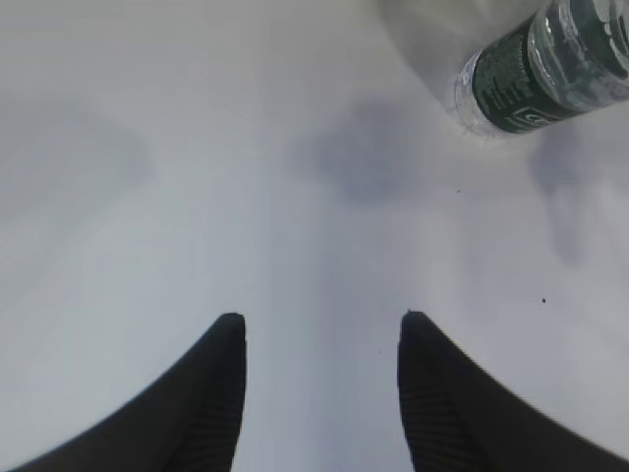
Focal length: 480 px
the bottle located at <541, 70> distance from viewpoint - 23.6 centimeters.
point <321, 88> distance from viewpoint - 30.7 centimeters.
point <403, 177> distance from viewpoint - 31.4 centimeters.
